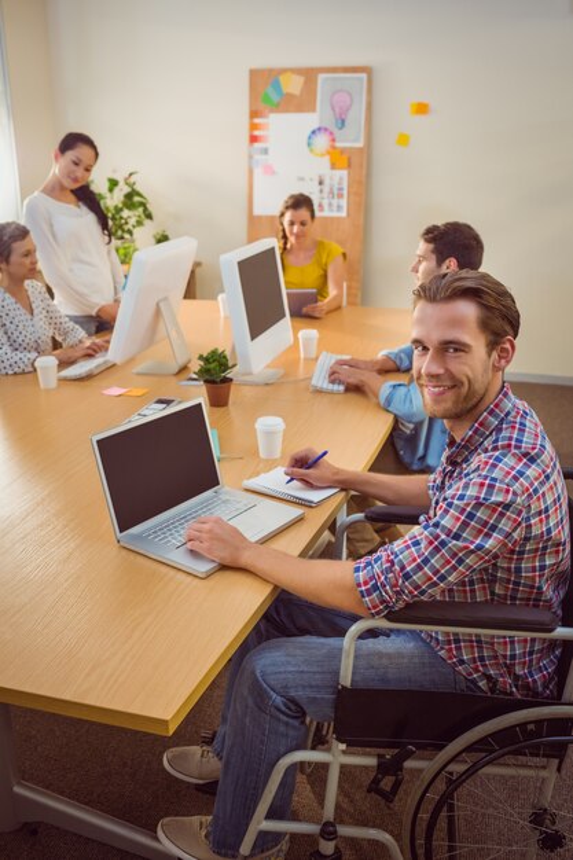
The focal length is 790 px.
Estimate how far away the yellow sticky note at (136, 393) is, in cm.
258.3
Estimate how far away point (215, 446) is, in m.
1.960
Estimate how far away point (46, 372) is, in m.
2.598
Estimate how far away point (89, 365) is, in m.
2.781
